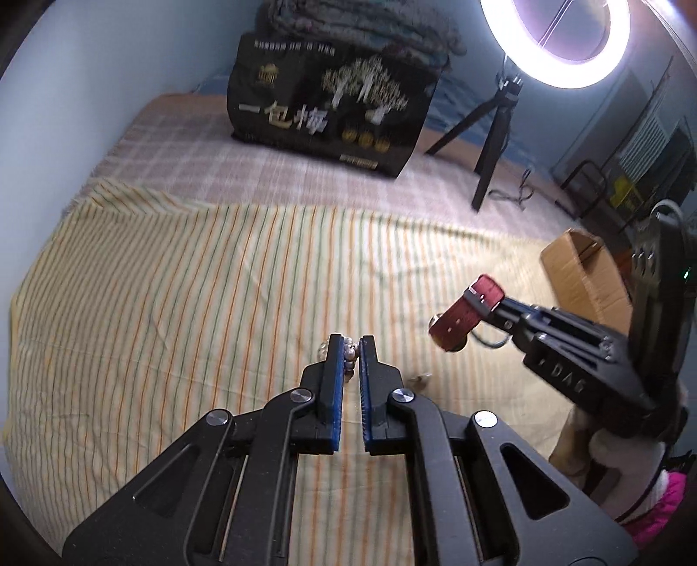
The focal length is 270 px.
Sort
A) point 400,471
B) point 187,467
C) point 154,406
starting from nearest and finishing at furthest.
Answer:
point 187,467, point 154,406, point 400,471

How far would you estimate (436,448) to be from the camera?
51 mm

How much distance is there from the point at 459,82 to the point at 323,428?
151.8 cm

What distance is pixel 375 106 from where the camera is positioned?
256 mm

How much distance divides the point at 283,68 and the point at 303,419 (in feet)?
1.056

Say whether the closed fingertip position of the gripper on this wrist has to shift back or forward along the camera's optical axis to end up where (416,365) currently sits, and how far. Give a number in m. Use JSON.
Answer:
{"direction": "forward", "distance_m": 0.071}

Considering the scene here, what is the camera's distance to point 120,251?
175mm

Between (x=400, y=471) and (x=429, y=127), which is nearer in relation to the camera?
(x=400, y=471)

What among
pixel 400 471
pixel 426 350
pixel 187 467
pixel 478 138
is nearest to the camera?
pixel 187 467

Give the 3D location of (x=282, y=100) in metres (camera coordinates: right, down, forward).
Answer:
(-0.076, -0.199, 0.254)

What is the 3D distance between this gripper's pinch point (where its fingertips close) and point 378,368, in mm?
41

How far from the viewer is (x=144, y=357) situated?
145 millimetres

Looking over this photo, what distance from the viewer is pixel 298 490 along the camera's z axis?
0.133m

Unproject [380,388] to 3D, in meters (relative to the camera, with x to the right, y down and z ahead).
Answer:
(0.010, 0.037, 0.081)

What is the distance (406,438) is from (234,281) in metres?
0.177

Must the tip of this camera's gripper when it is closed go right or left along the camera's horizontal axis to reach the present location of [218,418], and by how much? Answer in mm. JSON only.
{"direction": "left", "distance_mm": 34}

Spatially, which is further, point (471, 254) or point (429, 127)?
point (429, 127)

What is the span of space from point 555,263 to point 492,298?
0.838ft

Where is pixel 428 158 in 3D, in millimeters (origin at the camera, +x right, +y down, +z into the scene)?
(125, -184, 385)

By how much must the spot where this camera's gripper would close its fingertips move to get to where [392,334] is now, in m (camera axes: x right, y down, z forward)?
(0.035, 0.013, 0.081)

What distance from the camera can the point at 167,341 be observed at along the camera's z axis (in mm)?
157

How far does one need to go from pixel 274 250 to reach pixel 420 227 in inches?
6.13

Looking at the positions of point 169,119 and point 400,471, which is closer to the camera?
point 400,471

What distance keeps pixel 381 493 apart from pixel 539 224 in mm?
468

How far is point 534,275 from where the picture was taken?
302 mm

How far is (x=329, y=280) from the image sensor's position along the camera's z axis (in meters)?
0.221

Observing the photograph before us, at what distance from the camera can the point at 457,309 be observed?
14.3cm
